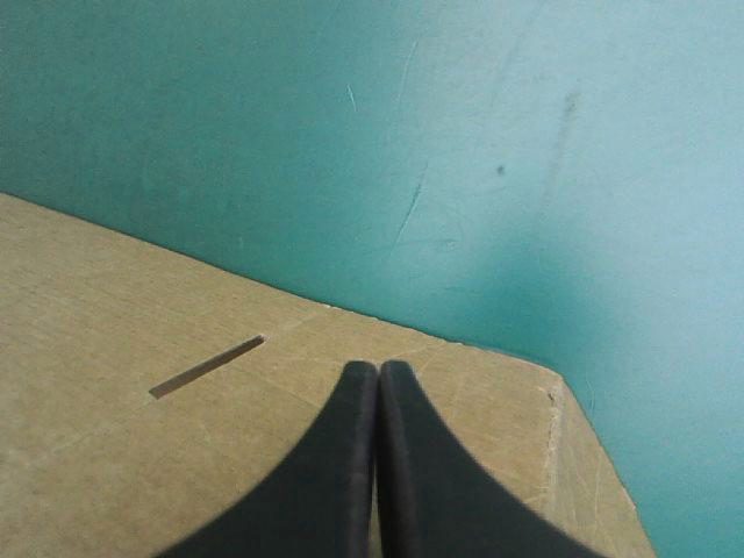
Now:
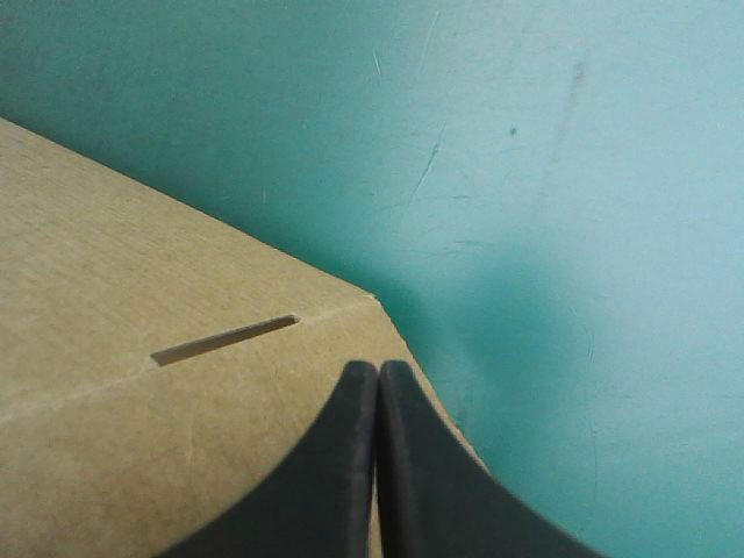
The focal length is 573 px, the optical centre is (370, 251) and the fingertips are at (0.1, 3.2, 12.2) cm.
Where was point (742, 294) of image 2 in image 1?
out of view
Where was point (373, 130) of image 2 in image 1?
[351, 171]
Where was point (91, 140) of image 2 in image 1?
[59, 188]
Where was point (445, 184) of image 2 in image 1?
[430, 227]
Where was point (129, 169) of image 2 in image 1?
[99, 216]
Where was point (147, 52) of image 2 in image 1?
[113, 93]
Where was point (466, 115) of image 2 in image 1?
[449, 153]
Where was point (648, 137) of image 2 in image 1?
[649, 173]
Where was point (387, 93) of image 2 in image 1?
[364, 130]
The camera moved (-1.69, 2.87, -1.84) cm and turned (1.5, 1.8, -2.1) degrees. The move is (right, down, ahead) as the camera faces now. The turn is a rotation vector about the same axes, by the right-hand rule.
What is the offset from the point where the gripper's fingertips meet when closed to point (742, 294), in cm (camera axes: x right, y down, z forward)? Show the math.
Match in image 1: out of view, so can't triangulate
Estimated depth ≈ 24.1 cm
Right of the camera ≈ 15.4 cm
Down from the camera ≈ 1.8 cm
Offset = (right, down, depth) - fingertips = (15.4, 1.8, 24.1) - (0.1, 3.2, 12.2) = (15.3, -1.4, 11.9) cm
Between the fingers? no
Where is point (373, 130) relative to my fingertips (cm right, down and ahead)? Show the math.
Match in image 1: (351, 171)
Lens distortion: small
Without the rotation = (351, 171) rotated by (-1.5, -1.8, 2.1) degrees = (336, 185)
Shift in y = 185 - 130 = 55 px
Pixels from centre = 185 - 251 = -66 px
Depth = (focal length * move down - pixels from centre * move ahead) / shift = (573 * 2.87 - (-66) * (-1.84)) / 55 = (1644.51 - 121.44) / 55 = 1523.07 / 55 = 27.7 cm
Right of the camera = (x - centre x) * depth / focal length = (373 - 370) * 27.7 / 573 = 0.1 cm
Down from the camera = (y - centre y) * depth / focal length = (130 - 251) * 27.7 / 573 = -5.8 cm
Offset = (right, down, depth) - fingertips = (0.1, -5.8, 27.7) - (0.1, 3.2, 12.2) = (0.0, -9.0, 15.5) cm
Between the fingers? no
